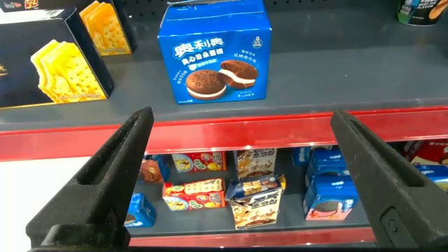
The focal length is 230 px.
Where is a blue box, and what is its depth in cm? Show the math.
Position in the image: (213, 33)
Edges: (162, 53), (269, 48)
Apparent span = sqrt((269 - 162)^2 + (53 - 48)^2) = 107 px
Actual span: about 11.1 cm
Depth = focal length * actual span / apparent span = 230 * 11.1 / 107 = 23.9 cm
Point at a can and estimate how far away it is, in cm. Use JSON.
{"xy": [418, 11], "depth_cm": 36.7}
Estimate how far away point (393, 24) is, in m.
0.385
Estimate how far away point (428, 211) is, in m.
0.068
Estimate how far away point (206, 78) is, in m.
0.261
